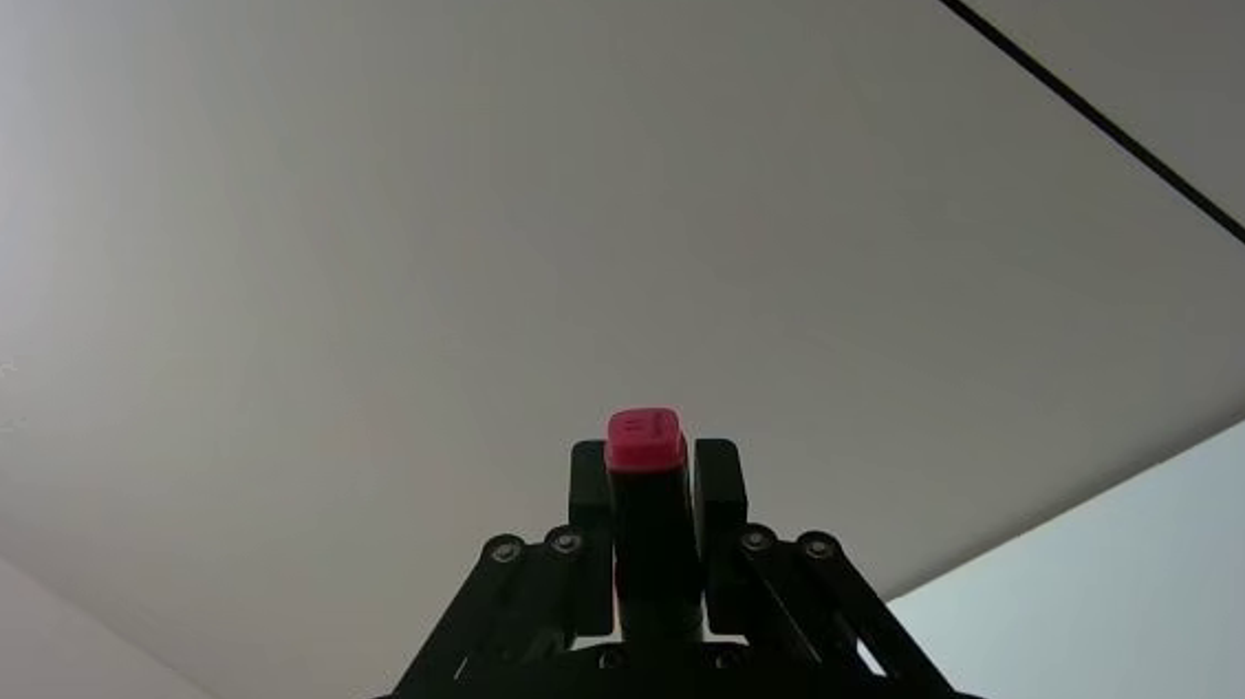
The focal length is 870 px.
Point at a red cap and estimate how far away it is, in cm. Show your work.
Location: (642, 439)
Edge pixels: (607, 441), (684, 441)
Apparent size = 684 − 607 = 77 px
Actual size ≈ 1.3 cm
Distance = focal length × actual size ÷ apparent size = 870 × 1.3 ÷ 77 = 14.7 cm
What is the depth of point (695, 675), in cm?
11.5
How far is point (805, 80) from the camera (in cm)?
34.7
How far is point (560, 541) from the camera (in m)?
0.149
